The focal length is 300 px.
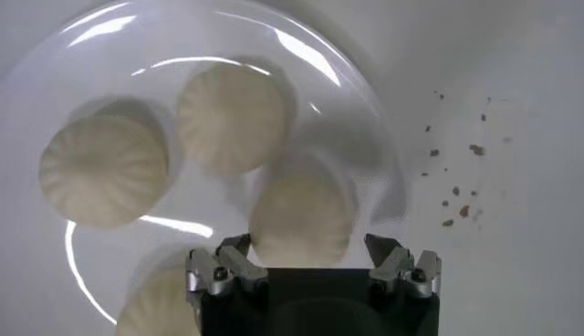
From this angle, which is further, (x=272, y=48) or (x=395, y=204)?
(x=395, y=204)

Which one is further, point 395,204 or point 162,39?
point 395,204

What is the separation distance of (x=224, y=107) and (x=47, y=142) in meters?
0.14

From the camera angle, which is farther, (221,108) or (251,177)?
(251,177)

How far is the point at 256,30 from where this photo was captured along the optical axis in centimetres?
22.4

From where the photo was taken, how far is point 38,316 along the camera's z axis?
0.23 m

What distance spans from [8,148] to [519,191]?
42.0 cm

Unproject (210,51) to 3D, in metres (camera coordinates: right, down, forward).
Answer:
(-0.065, -0.090, 0.228)

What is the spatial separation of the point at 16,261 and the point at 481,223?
386 millimetres

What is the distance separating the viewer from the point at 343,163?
0.821ft

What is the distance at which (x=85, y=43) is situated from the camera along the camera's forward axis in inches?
8.29

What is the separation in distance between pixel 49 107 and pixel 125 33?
0.254 feet

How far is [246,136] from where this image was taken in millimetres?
230

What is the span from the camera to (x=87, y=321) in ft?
0.78

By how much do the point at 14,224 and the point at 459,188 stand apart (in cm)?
36.3

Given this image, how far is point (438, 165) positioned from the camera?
26.6 centimetres

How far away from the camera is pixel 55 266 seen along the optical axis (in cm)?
23.4

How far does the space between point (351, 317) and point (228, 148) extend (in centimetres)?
15.2

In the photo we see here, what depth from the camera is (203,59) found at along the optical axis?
0.23 meters

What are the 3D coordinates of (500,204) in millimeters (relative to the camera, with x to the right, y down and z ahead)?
(189, 32, 273)

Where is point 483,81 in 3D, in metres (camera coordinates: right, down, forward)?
(0.168, -0.078, 0.265)
